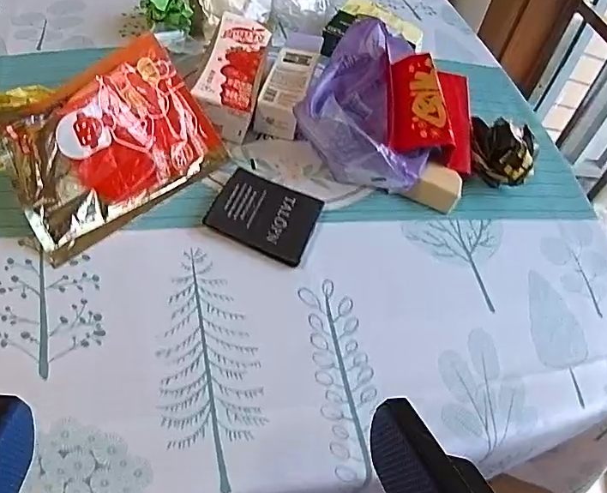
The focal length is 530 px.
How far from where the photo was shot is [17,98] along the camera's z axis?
360 mm

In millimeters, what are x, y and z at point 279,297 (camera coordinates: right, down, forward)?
(-16, 35, 358)

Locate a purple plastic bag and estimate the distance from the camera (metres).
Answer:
(350, 105), 0.402 metres

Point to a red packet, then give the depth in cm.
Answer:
[427, 105], 40.6 cm

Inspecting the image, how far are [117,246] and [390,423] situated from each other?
0.289 meters

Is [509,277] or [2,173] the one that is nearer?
[2,173]

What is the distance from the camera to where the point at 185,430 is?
29.1 centimetres

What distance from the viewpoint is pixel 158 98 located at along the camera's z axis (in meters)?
0.377

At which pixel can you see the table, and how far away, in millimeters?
[221, 370], 318 millimeters

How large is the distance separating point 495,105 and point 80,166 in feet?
1.470

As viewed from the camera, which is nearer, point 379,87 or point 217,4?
point 379,87

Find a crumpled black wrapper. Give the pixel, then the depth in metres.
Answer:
(504, 152), 0.437 metres

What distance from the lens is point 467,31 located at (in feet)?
2.168

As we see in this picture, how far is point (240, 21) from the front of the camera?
477mm

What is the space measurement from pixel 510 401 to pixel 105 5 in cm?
56.7

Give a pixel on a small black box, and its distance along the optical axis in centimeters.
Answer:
[264, 216], 38.4 centimeters

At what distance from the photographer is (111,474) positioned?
10.42 inches

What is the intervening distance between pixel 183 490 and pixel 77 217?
200mm

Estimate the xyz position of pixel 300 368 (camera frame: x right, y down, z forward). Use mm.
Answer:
(-1, 77, 331)

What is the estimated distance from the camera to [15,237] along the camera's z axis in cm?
34.0

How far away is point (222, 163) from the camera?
41.6 cm

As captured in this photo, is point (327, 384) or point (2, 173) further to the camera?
point (2, 173)
